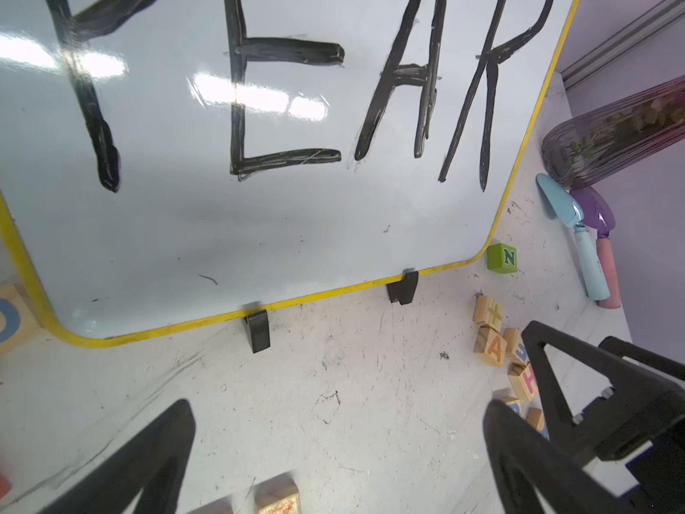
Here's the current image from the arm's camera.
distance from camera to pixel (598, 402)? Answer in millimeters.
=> The depth is 152 mm.
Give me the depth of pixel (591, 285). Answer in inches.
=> Close to 17.3 in.
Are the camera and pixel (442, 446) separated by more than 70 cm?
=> No.
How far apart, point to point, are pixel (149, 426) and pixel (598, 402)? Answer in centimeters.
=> 20.4 cm
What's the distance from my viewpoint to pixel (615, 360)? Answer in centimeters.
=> 15.2 cm.
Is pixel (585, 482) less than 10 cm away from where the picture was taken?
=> Yes.
